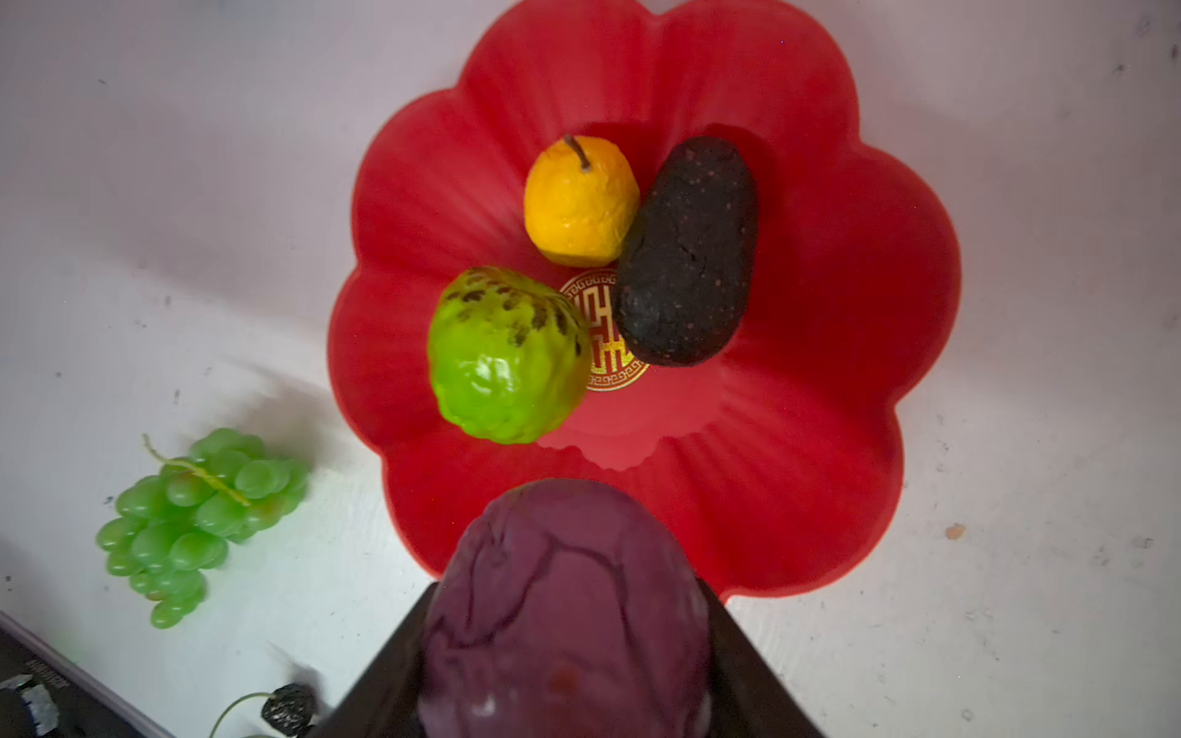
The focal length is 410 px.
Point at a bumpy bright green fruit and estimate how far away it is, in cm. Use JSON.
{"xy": [510, 339], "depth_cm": 15.5}
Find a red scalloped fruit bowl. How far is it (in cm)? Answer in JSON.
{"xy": [752, 444], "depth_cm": 18.8}
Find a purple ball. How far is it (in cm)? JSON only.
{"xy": [568, 631], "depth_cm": 6.8}
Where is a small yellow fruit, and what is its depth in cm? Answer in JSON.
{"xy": [580, 186], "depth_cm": 16.5}
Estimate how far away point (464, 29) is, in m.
0.234
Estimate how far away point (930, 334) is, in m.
0.141
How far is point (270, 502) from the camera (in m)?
0.229
